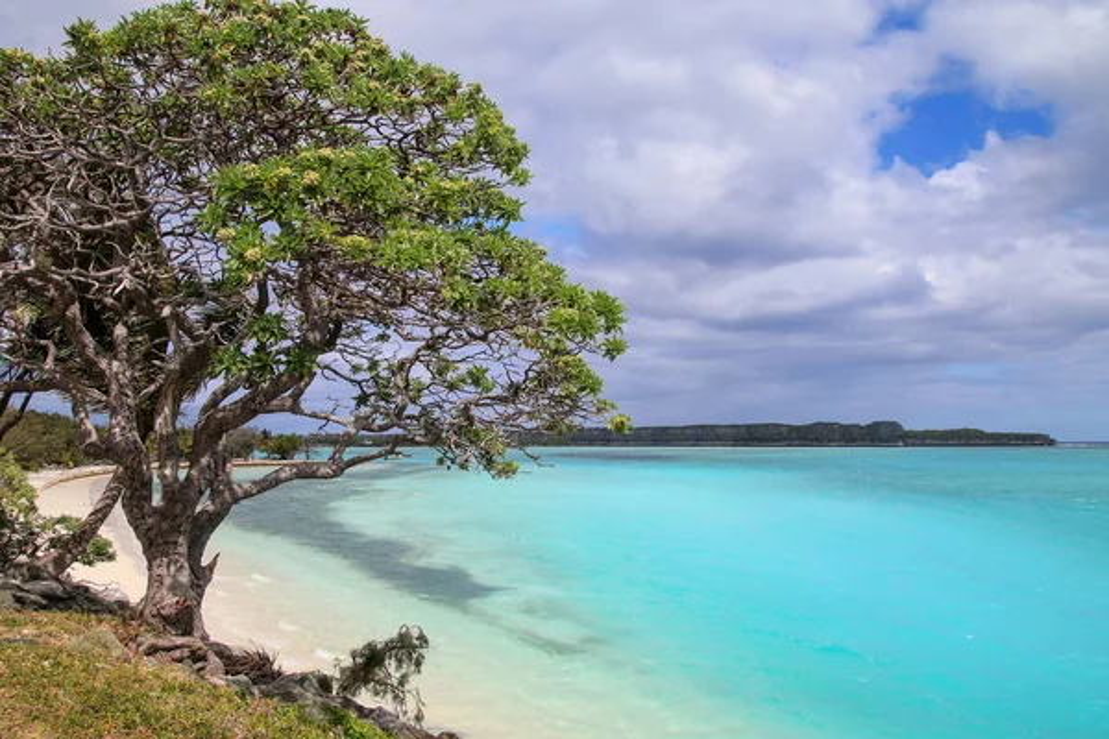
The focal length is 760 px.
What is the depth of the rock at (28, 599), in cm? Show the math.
Edges: (8, 595), (50, 601)
Actual size ≈ 35.7 cm
Size in the image = √((50 − 8)² + (601 − 595)²) = 42 px
Distance = focal length × actual size / size in the image = 760 × 35.7 / 42 = 646.0 cm
